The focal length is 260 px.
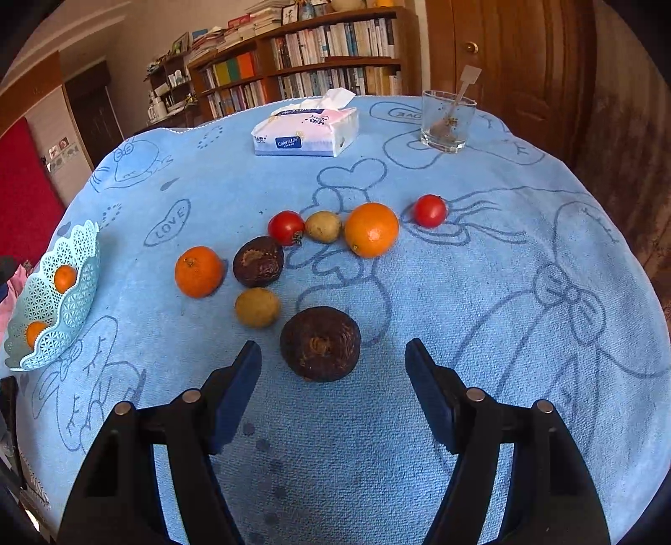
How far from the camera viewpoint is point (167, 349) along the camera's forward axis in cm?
15.4

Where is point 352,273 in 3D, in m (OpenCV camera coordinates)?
(0.013, -0.002, 0.179)

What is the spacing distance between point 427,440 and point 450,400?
5.9 cm

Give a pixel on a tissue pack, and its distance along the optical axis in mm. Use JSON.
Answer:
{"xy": [306, 130], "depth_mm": 276}

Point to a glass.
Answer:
[447,120]

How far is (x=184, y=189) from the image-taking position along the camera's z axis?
30.3 cm

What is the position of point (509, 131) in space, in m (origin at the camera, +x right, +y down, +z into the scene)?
(0.316, -0.261, 0.329)

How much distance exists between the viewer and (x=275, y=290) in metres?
0.18

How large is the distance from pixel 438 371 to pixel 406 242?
125 mm

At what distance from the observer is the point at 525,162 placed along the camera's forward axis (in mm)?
248

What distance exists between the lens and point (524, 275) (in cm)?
15.6

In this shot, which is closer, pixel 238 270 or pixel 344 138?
pixel 238 270

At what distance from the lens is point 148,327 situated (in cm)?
16.8

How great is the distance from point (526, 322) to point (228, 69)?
204.7 centimetres

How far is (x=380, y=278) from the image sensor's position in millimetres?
173

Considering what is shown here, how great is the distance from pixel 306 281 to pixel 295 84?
1480mm

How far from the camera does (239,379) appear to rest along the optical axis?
0.08 meters

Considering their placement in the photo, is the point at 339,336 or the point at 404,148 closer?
the point at 339,336

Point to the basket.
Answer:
[76, 310]

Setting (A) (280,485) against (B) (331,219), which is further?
(B) (331,219)
